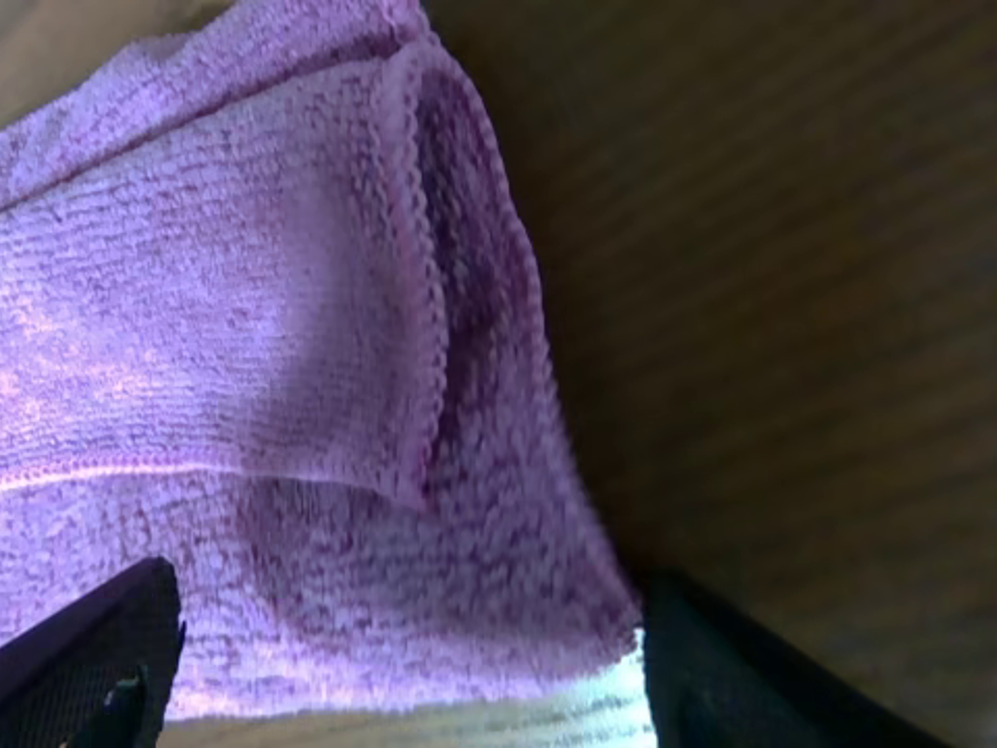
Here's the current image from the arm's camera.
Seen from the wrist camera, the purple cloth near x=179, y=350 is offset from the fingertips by 4 cm left.
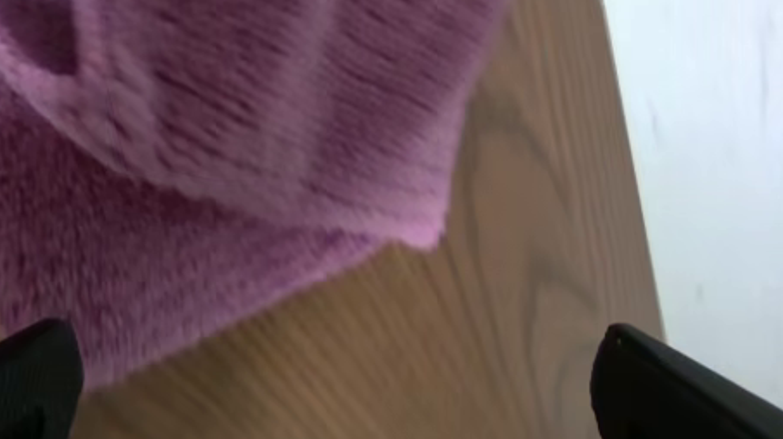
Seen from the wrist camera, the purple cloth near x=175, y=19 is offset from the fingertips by 3 cm left.
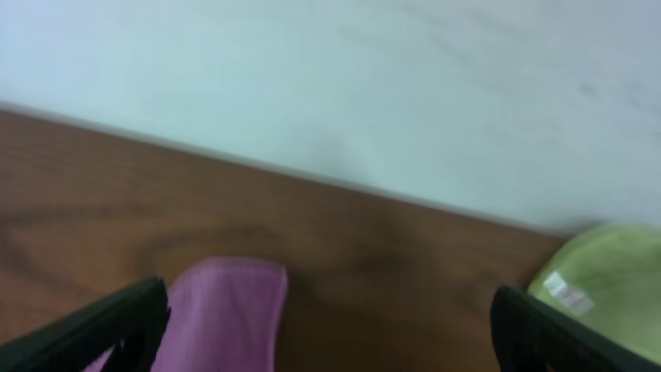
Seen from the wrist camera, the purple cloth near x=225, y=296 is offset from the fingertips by 7 cm left.
